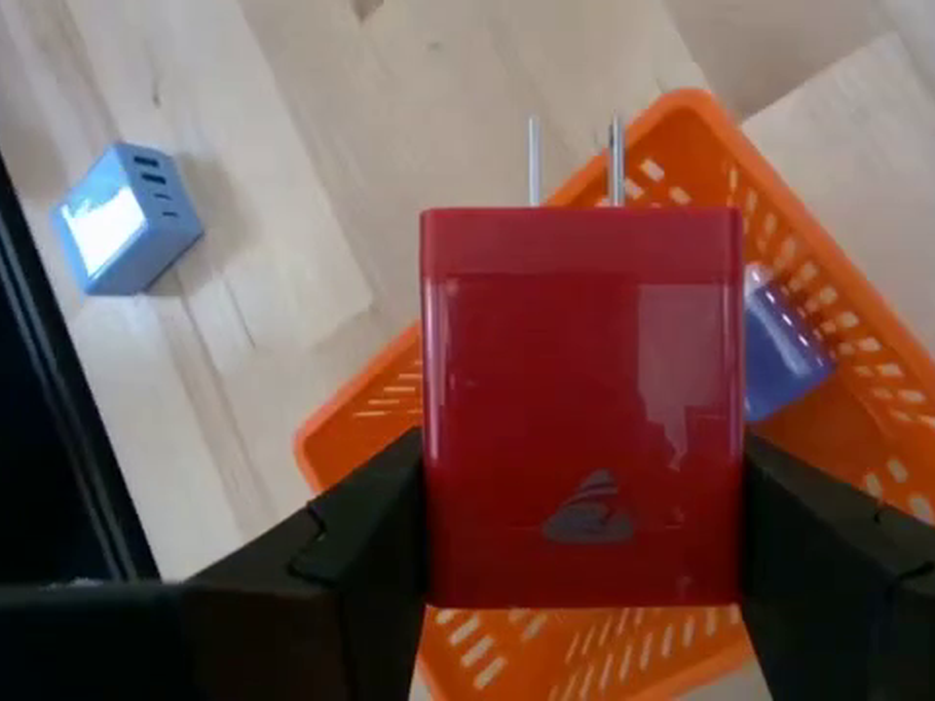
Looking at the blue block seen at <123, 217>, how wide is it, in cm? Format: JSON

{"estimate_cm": 6.1}

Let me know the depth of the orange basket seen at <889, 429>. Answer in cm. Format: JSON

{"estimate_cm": 16.9}

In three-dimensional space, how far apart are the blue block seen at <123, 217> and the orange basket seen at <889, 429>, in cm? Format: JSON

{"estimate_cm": 29.3}

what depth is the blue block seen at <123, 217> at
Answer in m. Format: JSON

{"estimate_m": 0.264}

